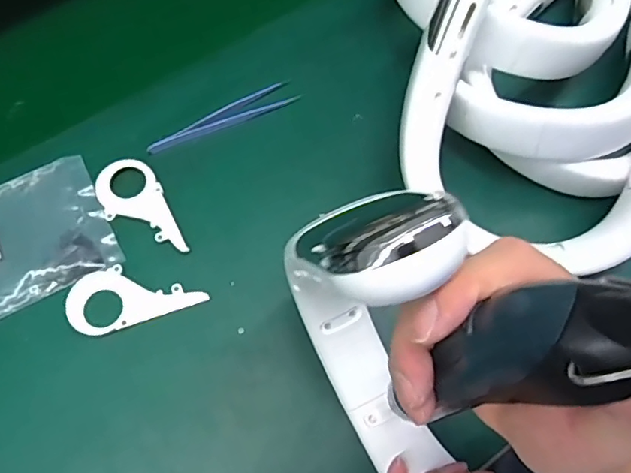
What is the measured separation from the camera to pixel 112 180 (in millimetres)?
422

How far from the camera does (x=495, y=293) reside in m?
0.182

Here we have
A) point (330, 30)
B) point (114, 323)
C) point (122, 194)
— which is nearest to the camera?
point (114, 323)

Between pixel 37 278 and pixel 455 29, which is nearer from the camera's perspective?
pixel 455 29

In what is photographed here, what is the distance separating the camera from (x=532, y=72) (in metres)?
0.408

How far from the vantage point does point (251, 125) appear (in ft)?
1.488

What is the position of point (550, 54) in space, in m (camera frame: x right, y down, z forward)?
(0.171, -0.133, 0.397)

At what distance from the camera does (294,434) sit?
14.35 inches

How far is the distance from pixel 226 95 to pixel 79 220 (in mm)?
167

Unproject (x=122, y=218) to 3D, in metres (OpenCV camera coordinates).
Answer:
(-0.146, -0.013, 0.412)

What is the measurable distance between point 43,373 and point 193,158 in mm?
189

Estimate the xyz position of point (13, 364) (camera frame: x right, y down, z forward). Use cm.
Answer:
(-20.5, 8.7, 37.0)

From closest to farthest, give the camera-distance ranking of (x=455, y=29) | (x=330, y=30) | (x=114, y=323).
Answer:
(x=455, y=29), (x=114, y=323), (x=330, y=30)

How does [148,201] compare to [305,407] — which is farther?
[148,201]

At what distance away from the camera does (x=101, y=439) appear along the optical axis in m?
0.353

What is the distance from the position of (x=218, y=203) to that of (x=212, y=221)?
0.016m

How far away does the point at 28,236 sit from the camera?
15.87 inches

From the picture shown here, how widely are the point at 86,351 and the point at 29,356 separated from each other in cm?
3.8

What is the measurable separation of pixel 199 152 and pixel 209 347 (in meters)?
0.157

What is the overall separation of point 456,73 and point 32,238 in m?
0.323

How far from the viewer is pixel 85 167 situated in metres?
0.428

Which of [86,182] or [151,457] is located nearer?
[151,457]

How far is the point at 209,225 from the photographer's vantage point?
0.410 m
